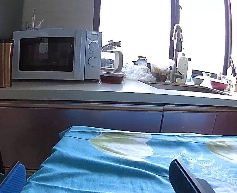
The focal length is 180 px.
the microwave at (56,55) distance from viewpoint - 79.2 cm.
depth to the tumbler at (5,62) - 61.1 cm.
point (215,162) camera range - 37.3 cm.
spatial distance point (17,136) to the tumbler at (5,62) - 31.2 cm.
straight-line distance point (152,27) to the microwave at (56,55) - 90.6 cm.
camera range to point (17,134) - 63.7 cm.
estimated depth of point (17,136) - 63.7 cm.
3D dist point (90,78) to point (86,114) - 24.3 cm.
